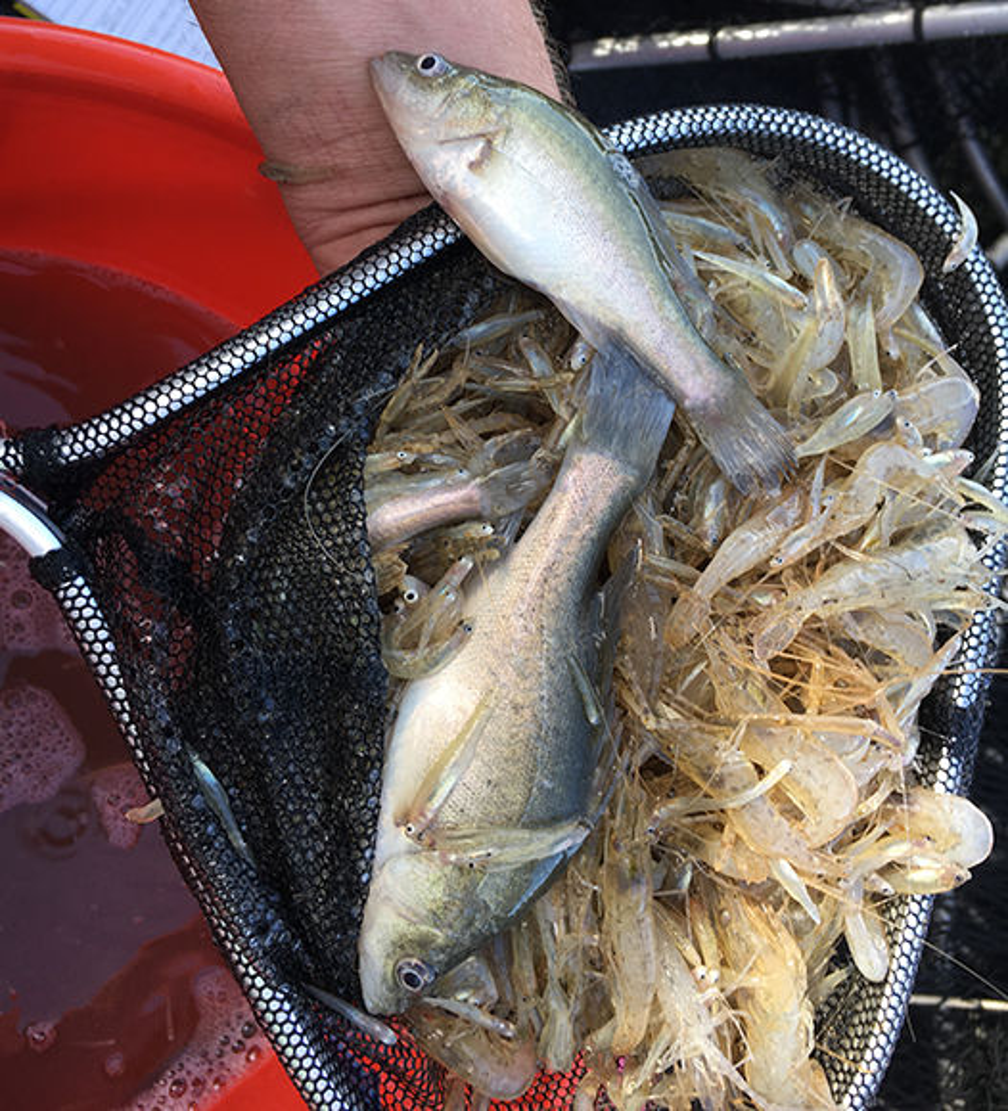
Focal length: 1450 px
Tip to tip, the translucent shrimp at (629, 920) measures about 6.1 centimetres.
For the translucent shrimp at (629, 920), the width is 1.0 centimetres.
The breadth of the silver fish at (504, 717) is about 4.2 centimetres.
